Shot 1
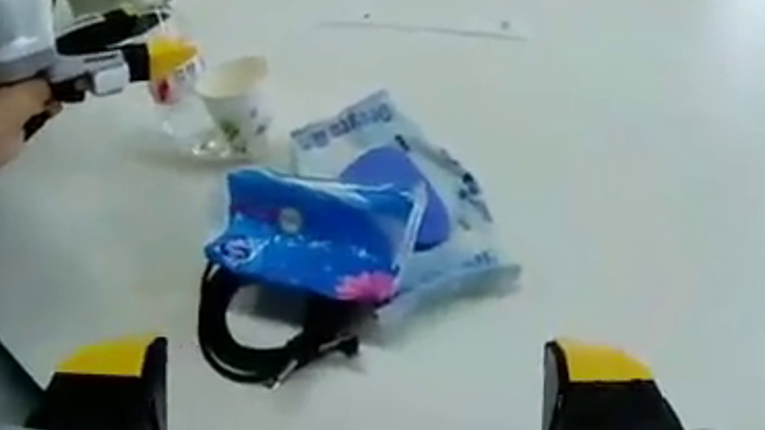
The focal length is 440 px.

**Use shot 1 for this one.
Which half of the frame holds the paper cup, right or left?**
Left.

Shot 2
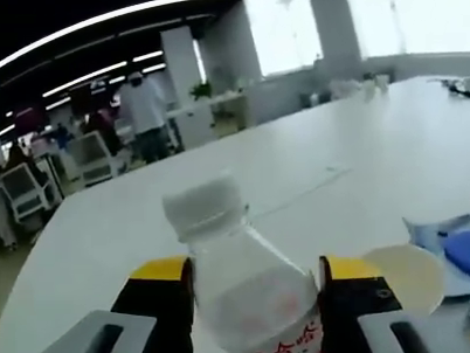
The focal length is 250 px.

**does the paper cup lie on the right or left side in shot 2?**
Right.

